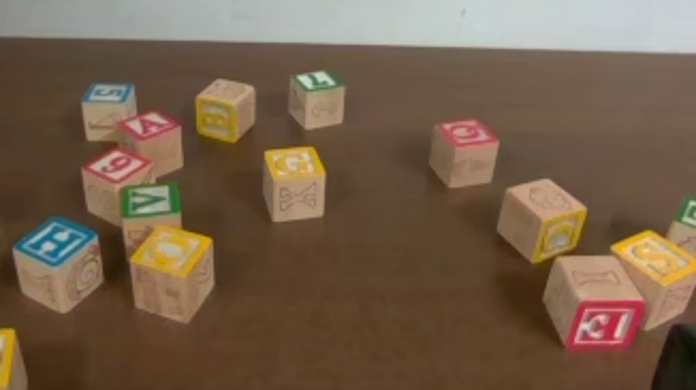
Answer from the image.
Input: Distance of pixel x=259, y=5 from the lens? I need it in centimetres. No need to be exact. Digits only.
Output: 59
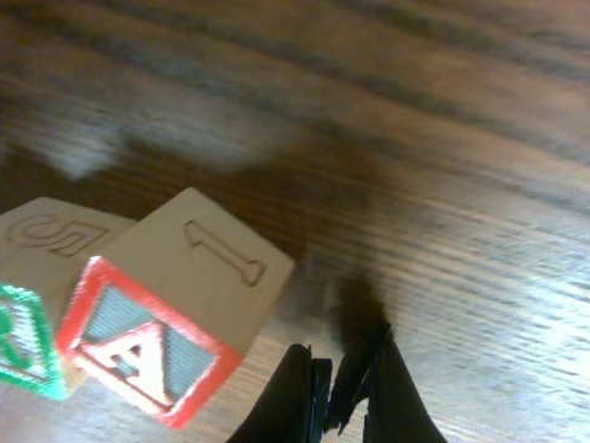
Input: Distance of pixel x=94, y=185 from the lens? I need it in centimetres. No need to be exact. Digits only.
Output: 10
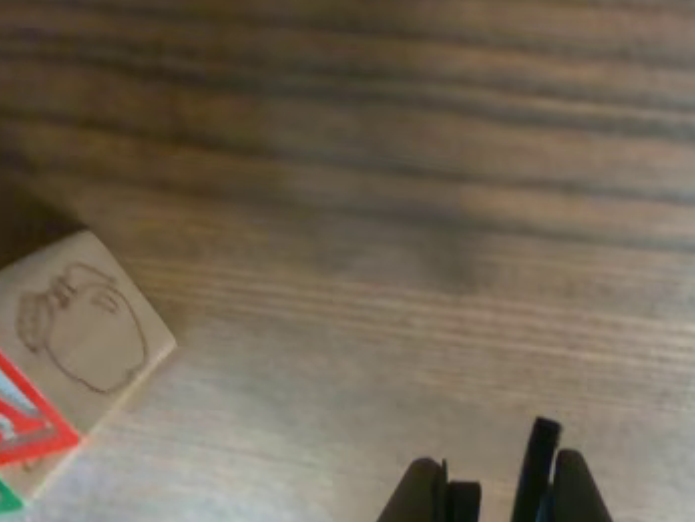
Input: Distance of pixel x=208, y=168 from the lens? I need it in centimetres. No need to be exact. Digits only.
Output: 12
